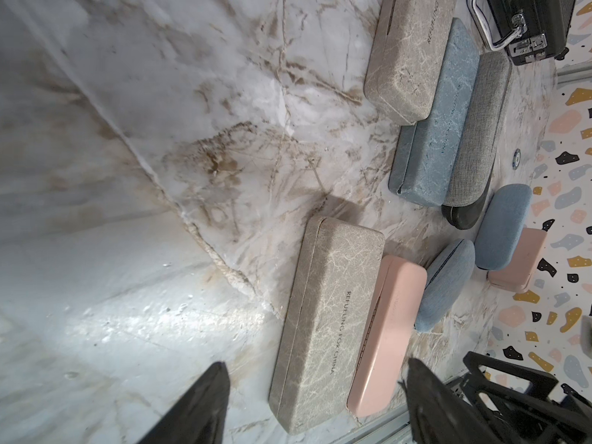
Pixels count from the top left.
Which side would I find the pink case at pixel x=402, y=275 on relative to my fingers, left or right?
right
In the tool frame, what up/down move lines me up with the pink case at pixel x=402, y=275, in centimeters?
6.5 cm down
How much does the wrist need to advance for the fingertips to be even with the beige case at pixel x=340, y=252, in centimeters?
9.7 cm
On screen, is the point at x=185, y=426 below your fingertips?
yep
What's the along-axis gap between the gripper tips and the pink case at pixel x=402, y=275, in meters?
0.146 m
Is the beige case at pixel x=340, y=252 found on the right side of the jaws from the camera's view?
yep
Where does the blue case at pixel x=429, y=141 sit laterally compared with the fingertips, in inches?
4.2 in right
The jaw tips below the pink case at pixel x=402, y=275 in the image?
yep
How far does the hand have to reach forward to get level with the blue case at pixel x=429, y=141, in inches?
7.3 in
